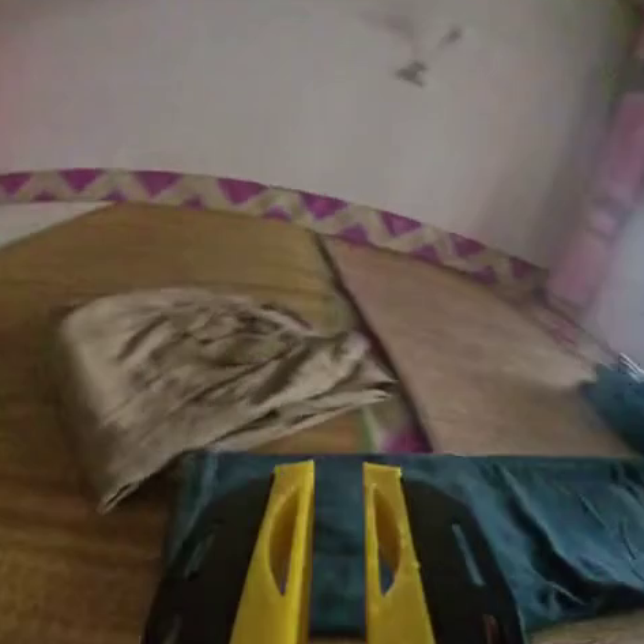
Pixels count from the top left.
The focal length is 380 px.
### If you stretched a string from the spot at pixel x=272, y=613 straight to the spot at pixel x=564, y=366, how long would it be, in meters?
1.375 meters

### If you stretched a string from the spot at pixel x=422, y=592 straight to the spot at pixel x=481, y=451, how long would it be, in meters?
0.557 meters

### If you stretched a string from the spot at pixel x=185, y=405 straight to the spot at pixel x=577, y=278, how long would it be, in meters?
2.281 meters

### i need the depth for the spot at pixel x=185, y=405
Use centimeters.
41.3 centimeters

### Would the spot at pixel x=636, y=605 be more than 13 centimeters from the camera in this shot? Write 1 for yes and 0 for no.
1

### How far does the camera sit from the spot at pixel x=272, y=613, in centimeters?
6.0 centimeters

